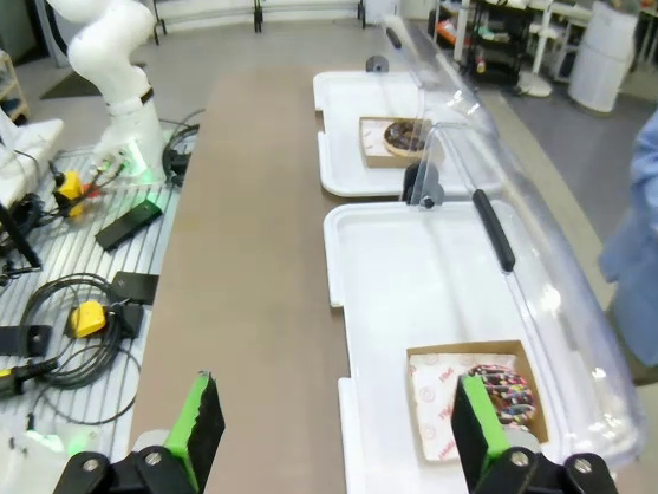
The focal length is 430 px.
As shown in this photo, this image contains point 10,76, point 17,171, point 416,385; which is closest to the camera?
point 416,385

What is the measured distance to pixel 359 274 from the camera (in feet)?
1.865

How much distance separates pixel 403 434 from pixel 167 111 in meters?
2.650

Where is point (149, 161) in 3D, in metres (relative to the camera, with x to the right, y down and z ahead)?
(-0.427, -0.208, 0.951)

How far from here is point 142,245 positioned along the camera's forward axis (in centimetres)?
81.9

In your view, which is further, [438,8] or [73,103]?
[438,8]

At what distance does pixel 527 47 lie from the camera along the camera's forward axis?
284.9cm

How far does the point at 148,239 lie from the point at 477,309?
649mm

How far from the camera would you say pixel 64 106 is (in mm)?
2821

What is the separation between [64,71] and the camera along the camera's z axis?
3.417 metres

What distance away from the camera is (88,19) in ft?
2.227

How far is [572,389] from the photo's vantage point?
27.2 cm

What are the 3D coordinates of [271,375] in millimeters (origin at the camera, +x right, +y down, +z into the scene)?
(-66, 147, 474)

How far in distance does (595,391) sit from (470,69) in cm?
312.9

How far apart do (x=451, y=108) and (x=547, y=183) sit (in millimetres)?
1879

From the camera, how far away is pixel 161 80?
2913 millimetres

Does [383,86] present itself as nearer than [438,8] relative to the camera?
Yes

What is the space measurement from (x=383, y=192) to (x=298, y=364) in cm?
30.7

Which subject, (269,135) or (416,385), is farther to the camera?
(269,135)

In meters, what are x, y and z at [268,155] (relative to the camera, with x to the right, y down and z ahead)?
(-0.110, -0.168, 0.769)

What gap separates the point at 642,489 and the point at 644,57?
4.928 meters

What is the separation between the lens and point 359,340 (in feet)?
1.643

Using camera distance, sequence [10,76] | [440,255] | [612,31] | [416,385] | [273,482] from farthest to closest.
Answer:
[10,76], [612,31], [440,255], [416,385], [273,482]
